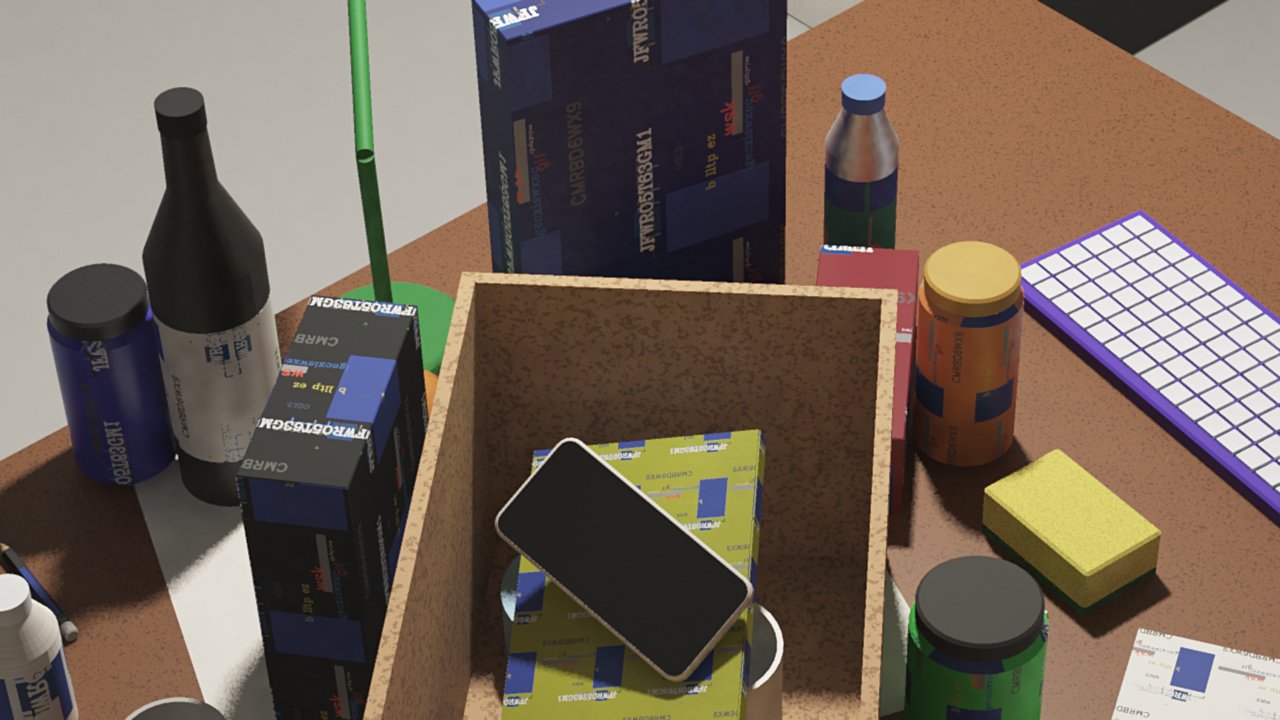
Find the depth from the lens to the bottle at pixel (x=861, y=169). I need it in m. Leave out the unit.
2.01
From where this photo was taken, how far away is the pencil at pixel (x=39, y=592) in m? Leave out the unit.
1.86
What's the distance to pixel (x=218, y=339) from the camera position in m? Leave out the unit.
1.83
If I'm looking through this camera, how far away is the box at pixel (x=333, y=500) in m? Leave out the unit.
1.64
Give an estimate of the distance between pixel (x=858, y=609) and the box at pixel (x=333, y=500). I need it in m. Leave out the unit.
0.37
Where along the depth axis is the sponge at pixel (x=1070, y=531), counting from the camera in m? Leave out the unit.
1.83
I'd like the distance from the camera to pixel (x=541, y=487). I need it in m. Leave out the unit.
1.67
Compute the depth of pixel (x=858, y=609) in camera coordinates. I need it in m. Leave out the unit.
1.83
